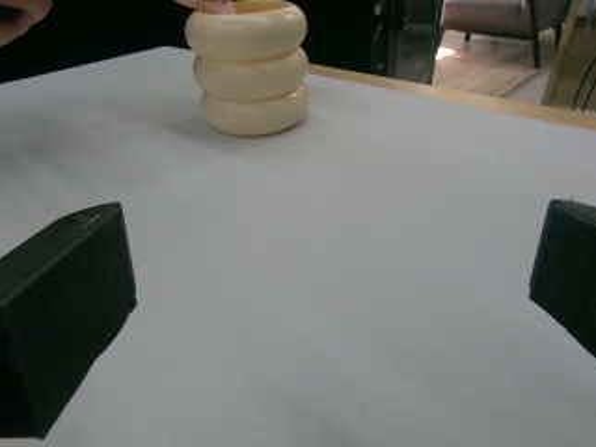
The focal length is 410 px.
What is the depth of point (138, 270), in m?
0.221
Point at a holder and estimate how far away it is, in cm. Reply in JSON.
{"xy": [252, 71], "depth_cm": 32.5}
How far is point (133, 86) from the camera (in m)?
0.506
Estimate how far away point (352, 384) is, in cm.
16.0
